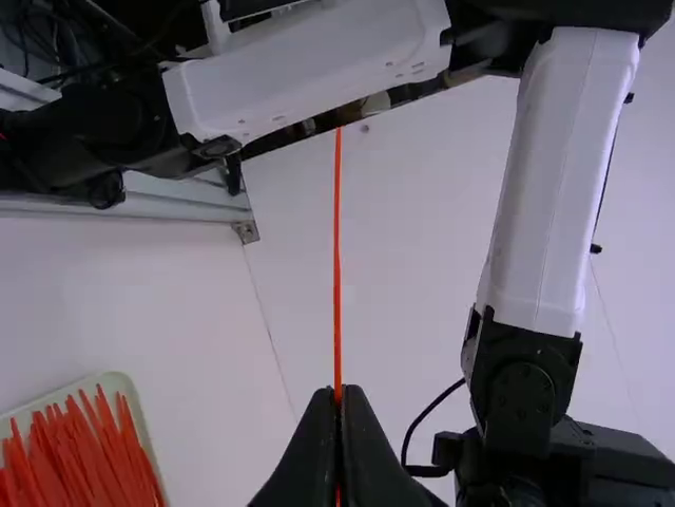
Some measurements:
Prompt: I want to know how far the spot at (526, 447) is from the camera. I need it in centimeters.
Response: about 24.4 centimeters

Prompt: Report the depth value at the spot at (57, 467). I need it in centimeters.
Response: about 32.8 centimeters

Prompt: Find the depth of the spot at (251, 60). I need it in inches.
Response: about 10.8 inches

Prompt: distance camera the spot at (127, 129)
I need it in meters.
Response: about 0.283 meters

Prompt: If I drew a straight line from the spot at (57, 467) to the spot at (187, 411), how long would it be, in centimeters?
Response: about 18.6 centimeters

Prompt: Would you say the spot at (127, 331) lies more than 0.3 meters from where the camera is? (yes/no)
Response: yes

